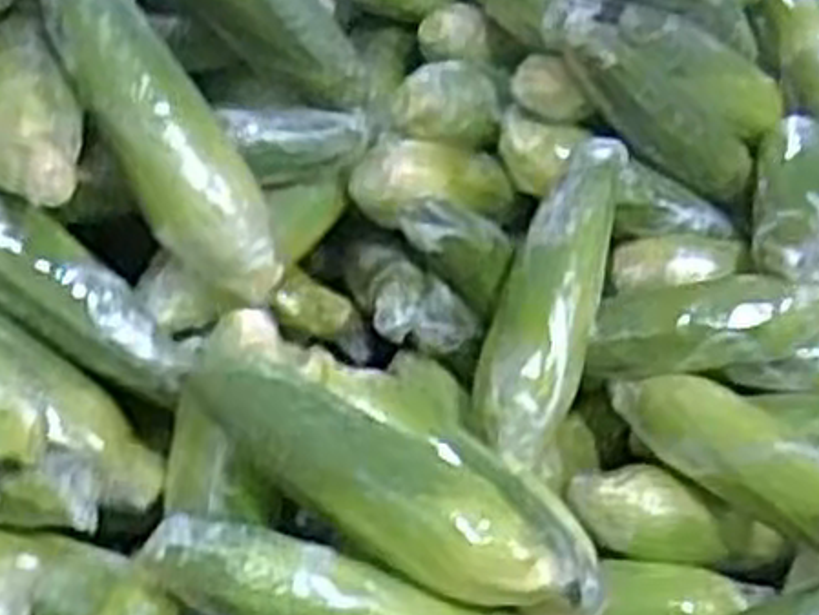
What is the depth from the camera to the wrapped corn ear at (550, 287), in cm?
88.0
